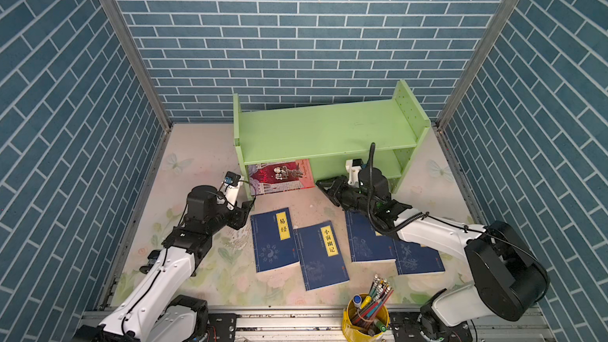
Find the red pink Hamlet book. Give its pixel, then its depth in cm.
(271, 177), 90.8 cm
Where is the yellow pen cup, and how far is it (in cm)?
(365, 319), 68.9 cm
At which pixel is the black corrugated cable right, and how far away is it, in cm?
(391, 229), 65.8 cm
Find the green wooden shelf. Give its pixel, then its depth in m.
(325, 134), 0.837 m
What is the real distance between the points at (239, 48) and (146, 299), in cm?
81.1
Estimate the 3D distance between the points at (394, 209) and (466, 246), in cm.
21.1
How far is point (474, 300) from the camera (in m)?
0.53
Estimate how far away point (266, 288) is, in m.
0.82
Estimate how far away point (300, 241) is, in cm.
90.1
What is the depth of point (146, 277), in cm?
50.8
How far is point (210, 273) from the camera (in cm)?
85.2
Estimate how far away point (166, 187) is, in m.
1.05
